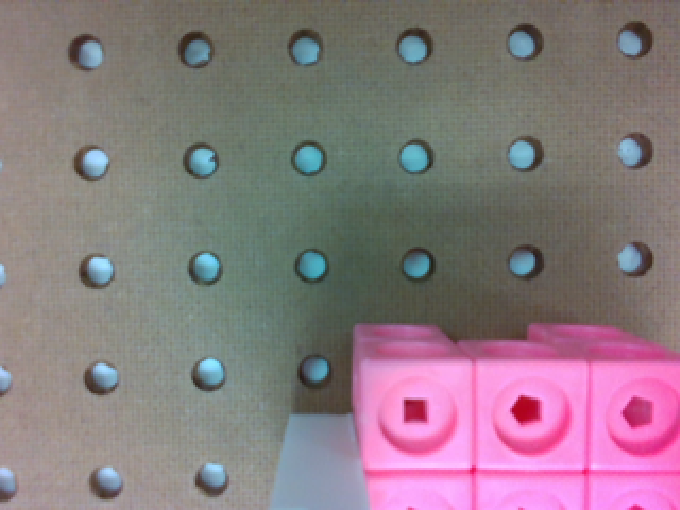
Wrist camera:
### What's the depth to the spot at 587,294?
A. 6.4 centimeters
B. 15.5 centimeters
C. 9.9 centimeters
B.

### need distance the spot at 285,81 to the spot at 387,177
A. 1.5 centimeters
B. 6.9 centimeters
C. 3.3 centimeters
C.

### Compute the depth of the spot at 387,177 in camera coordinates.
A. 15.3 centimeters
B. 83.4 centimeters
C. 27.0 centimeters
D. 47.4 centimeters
A.

